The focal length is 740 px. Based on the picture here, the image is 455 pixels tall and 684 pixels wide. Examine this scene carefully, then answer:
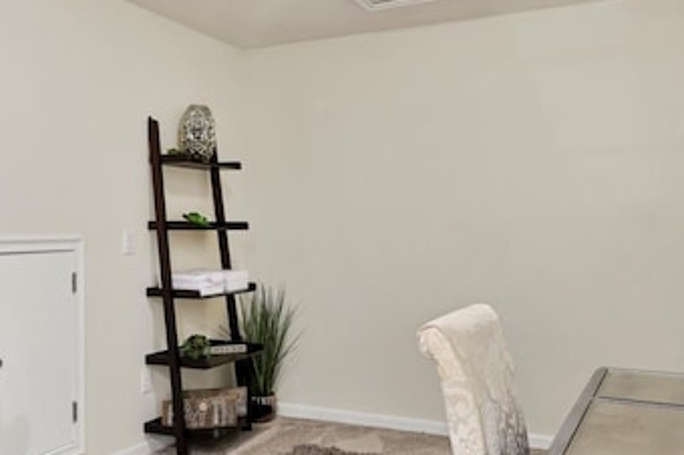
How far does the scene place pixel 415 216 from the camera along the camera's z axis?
13.9ft

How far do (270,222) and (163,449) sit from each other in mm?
1526

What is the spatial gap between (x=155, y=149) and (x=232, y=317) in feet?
3.57

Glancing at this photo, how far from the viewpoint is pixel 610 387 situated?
2.22 m

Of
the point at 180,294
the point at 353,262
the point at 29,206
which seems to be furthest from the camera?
the point at 353,262

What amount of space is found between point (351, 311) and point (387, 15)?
1.71m

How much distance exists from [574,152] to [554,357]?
1.08 meters

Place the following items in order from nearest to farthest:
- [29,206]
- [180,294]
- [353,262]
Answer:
1. [29,206]
2. [180,294]
3. [353,262]

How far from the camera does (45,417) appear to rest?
313 cm

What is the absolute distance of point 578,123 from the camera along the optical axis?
388 cm

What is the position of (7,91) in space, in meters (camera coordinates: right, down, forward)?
(-1.36, -0.55, 2.97)

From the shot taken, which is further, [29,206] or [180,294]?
[180,294]

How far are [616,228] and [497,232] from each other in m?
0.60

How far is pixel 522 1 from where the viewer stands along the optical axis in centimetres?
375

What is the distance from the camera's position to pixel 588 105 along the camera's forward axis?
3.85m

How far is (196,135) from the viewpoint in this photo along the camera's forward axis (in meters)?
3.92

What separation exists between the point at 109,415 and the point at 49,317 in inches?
25.5

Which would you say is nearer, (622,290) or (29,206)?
(29,206)

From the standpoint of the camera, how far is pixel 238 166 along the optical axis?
13.8ft

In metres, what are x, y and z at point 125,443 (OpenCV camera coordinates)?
(-1.07, 1.07, 3.62)

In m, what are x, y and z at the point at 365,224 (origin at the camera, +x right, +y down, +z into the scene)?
(0.13, -0.02, 4.39)

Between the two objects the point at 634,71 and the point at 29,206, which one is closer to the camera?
the point at 29,206

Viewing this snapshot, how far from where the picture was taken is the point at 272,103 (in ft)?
15.1
